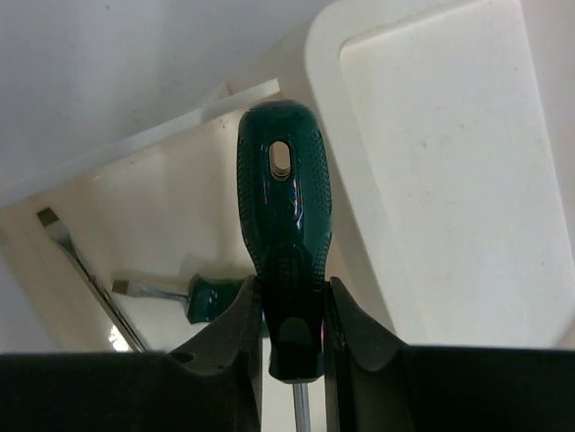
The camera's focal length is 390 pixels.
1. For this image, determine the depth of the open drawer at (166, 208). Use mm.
207 millimeters
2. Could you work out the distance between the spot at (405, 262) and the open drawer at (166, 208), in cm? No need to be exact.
13 centimeters
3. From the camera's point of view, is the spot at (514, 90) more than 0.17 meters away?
yep
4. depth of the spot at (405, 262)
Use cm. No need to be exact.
19 centimeters
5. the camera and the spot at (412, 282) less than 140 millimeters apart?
nope
